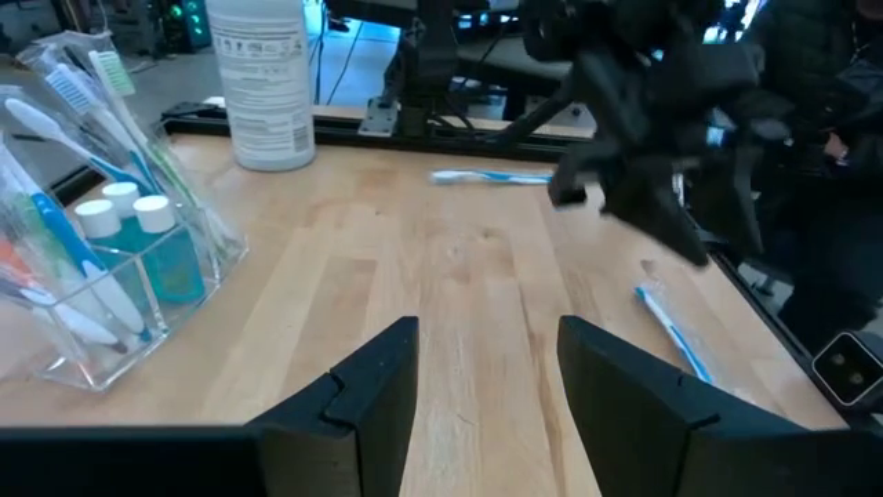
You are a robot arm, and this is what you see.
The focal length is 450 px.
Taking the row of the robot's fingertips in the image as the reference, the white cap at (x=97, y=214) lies above it.
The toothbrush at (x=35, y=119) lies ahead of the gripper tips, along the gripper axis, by 21.8cm.
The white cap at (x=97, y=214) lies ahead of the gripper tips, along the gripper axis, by 20.2cm.
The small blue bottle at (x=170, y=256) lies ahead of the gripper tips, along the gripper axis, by 21.5cm.
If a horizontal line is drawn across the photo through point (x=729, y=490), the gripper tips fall above it.
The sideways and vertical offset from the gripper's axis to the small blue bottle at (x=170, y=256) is 21.7cm to the left and 6.1cm down.
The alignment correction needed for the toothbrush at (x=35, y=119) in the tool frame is 29.1cm to the left and 3.8cm up.
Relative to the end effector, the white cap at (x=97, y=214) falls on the left.
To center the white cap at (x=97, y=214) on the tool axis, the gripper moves 25.4cm to the left and 2.5cm down.
